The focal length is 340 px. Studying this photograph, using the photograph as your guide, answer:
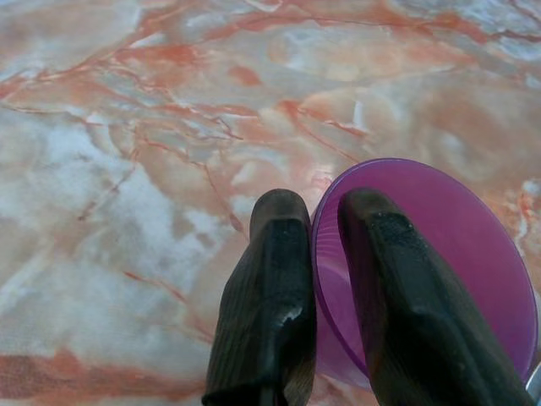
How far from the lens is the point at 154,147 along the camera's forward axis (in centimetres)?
21.3

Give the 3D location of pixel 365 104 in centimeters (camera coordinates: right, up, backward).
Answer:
(7.9, 7.5, -26.8)

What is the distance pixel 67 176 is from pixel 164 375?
0.12 meters

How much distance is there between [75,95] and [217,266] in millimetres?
154

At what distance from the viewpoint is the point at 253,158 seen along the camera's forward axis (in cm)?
22.1

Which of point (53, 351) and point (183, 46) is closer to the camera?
point (53, 351)

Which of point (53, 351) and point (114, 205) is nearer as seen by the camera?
point (53, 351)

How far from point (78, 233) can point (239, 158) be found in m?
0.10

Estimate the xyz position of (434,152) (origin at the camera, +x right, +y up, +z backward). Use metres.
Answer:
(0.127, 0.035, -0.252)

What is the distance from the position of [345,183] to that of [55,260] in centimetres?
14.6

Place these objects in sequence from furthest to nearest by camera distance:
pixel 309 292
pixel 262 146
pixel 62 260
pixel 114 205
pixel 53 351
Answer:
pixel 262 146 > pixel 114 205 > pixel 62 260 > pixel 53 351 > pixel 309 292

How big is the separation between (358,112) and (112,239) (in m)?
0.20

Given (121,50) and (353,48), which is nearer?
(121,50)

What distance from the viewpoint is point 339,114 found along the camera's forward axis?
257 millimetres

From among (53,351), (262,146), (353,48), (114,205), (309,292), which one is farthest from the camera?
(353,48)

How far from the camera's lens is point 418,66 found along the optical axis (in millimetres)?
311

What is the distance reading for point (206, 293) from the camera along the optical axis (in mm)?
170

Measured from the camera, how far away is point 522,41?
14.76 inches

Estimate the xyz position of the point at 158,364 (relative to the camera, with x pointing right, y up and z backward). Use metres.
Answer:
(-0.048, -0.074, -0.150)

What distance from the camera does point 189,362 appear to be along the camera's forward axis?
0.15 metres

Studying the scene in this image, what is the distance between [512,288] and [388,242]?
0.246 ft

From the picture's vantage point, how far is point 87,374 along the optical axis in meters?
0.14

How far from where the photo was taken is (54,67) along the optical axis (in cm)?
23.7
